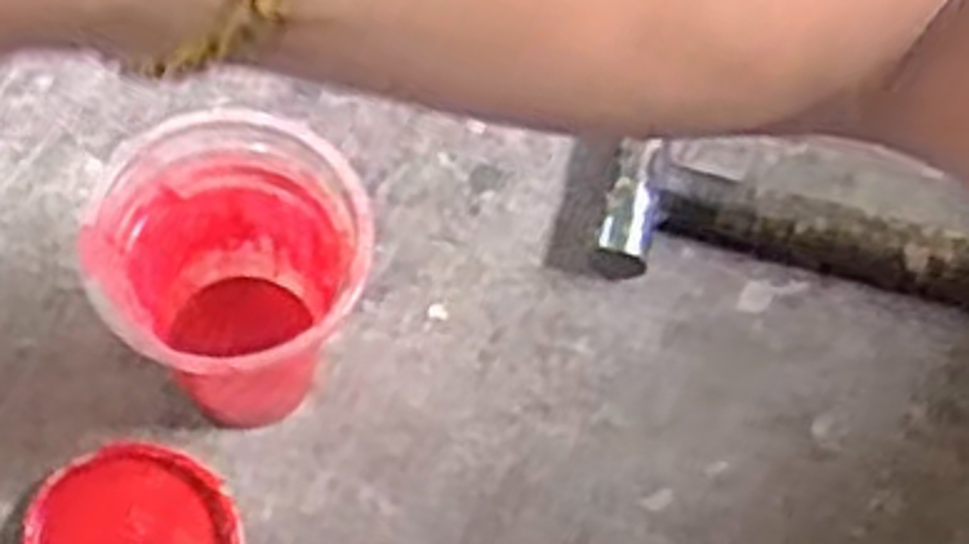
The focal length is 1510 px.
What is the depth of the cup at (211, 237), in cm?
66.1
